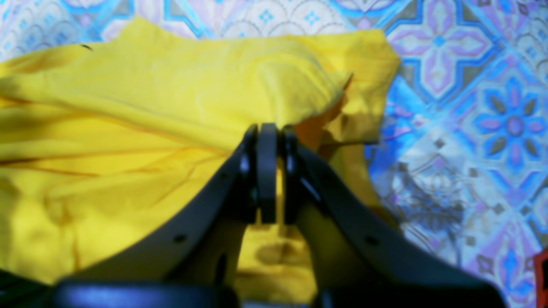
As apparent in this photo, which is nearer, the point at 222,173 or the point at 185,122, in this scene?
the point at 222,173

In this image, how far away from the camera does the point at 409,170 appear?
0.616 feet

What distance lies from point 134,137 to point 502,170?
0.290 m

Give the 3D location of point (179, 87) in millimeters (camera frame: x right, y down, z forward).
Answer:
(-71, -50, 174)

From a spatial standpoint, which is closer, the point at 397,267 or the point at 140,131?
the point at 397,267

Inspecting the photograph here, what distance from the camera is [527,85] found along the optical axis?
186 millimetres

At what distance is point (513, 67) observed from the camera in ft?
0.614

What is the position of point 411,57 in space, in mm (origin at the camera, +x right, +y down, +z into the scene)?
(113, -80, 192)

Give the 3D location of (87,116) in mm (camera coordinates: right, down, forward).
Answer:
(-146, -30, 182)

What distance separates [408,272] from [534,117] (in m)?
0.233

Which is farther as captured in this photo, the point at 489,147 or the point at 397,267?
the point at 489,147

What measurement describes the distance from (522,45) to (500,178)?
11.1 centimetres

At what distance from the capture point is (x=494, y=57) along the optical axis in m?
0.188

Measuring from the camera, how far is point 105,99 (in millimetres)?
174

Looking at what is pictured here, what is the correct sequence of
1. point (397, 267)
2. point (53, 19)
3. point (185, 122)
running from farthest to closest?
point (53, 19), point (185, 122), point (397, 267)

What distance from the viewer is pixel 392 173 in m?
0.188

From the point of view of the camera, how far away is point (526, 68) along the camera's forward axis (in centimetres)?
18.6

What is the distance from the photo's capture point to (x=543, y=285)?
175 mm

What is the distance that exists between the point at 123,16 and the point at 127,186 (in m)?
0.153

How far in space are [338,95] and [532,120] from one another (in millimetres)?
161

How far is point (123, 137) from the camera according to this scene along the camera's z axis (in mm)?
182

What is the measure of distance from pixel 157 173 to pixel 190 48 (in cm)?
10.1

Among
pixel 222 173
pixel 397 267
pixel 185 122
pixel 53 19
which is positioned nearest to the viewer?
pixel 397 267
